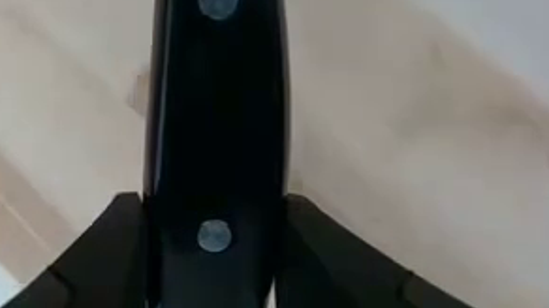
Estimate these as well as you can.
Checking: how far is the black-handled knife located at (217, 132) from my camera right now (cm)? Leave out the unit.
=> 8.9
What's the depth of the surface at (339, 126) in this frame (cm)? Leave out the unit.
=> 21.0
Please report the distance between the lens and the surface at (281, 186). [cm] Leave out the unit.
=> 9.4
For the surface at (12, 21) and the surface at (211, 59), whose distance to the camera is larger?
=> surface at (12, 21)
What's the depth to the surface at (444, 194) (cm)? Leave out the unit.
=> 21.0
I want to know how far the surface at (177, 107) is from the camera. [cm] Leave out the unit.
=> 8.7
